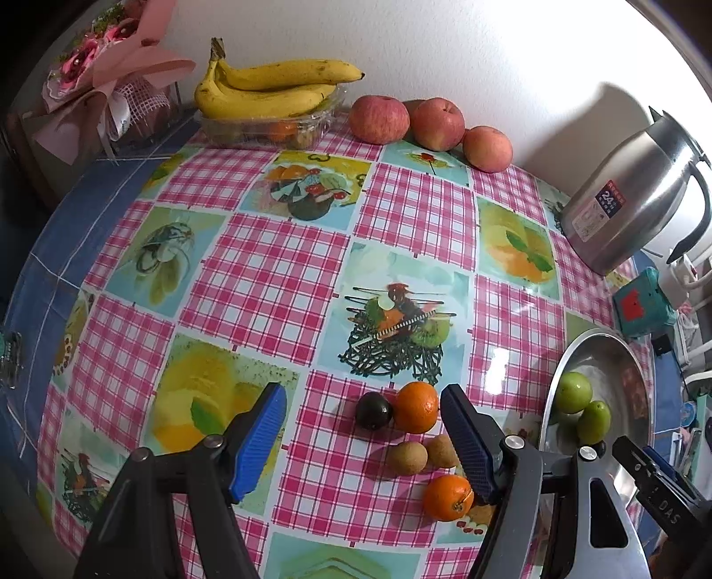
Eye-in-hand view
Prompt: How much more distant from the viewpoint is the spot at (225,255) than the spot at (402,517)?
Response: Roughly 6.4 cm.

Prompt: Compute the depth of the spot at (239,403) in camera coordinates.
Response: About 18.1 cm.

Prompt: Camera distance of the spot at (382,487)?
Response: The depth is 17.0 cm.

Prompt: depth of the spot at (529,130)
Response: Around 29.1 cm.

